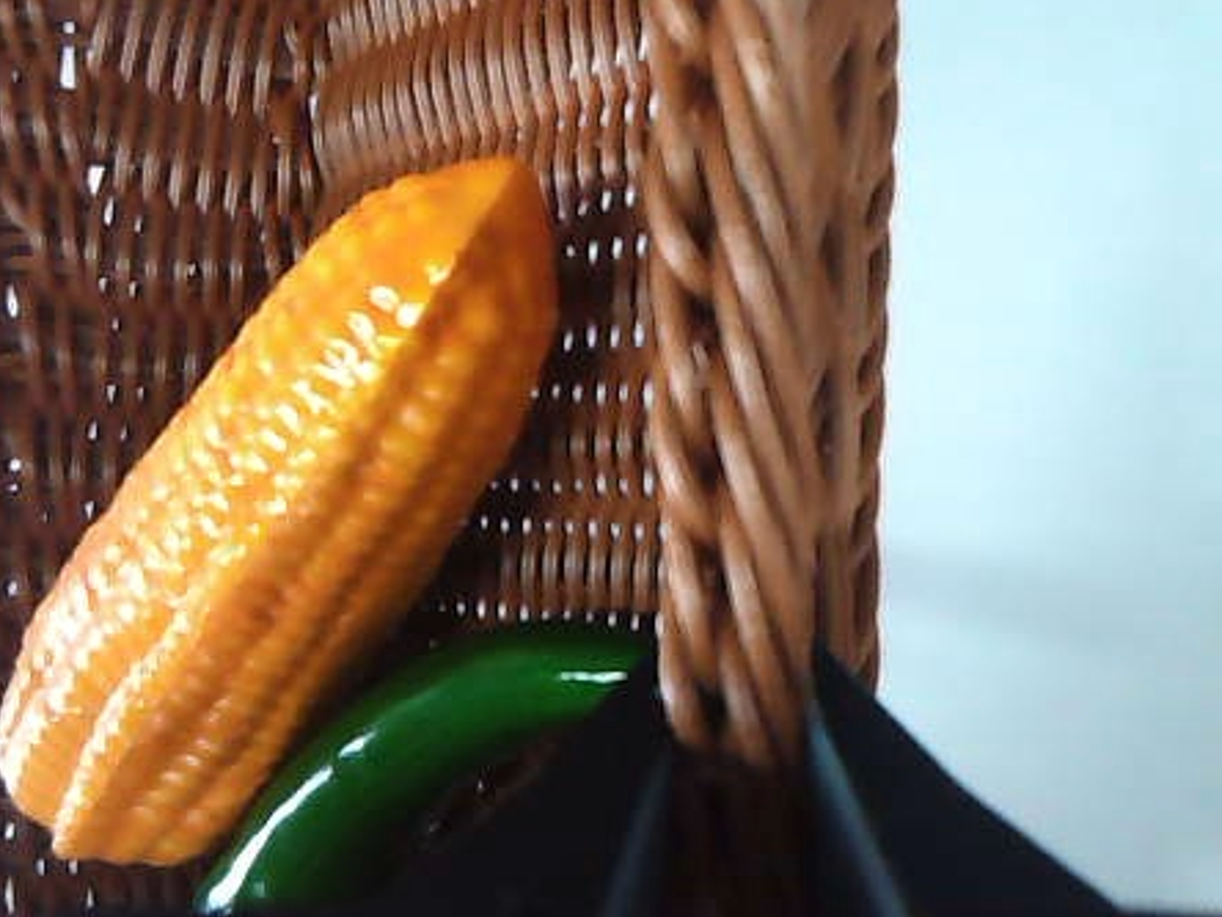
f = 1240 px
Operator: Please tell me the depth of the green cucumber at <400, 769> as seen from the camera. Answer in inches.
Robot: 7.0
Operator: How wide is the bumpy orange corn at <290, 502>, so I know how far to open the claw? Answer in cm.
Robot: 4.3
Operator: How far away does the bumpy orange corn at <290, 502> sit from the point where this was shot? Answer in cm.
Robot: 17.0
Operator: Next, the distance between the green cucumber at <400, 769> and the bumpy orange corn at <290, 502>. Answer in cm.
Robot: 4.2
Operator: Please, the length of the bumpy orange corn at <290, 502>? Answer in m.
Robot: 0.125
